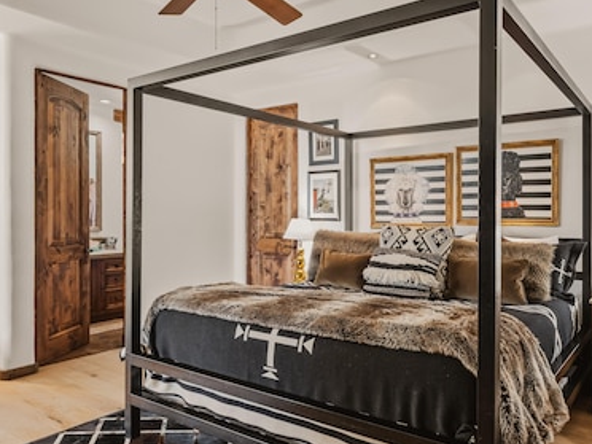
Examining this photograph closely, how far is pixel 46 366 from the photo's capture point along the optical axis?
4.38 meters

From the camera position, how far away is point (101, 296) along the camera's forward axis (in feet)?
19.9

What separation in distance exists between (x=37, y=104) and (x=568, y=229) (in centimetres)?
420

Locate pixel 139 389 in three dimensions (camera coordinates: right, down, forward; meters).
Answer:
(-0.83, 0.90, 2.87)

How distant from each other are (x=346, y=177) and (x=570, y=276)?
85.5 inches

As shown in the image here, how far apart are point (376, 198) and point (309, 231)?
0.68 meters

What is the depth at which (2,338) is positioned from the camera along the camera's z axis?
164 inches

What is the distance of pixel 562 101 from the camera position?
362cm

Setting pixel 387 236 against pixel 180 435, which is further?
pixel 387 236

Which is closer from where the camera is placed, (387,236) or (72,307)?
(387,236)

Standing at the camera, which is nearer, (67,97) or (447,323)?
(447,323)

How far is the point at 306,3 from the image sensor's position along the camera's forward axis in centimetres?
373

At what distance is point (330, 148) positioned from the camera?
4.96 metres

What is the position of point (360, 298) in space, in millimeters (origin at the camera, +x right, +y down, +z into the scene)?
(356, 412, 2748)

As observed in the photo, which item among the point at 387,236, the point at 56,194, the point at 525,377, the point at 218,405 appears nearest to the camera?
the point at 525,377

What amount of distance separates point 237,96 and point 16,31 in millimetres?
2284

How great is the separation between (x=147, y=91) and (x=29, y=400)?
225cm

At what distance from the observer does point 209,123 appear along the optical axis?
18.5ft

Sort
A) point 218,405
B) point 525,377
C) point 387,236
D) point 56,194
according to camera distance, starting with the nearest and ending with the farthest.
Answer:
point 525,377 < point 218,405 < point 387,236 < point 56,194

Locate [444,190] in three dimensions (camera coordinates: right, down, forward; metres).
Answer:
(1.26, -0.27, 4.19)

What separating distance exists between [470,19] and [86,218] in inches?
146

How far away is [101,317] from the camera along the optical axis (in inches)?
240

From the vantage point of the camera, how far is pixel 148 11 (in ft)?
14.0
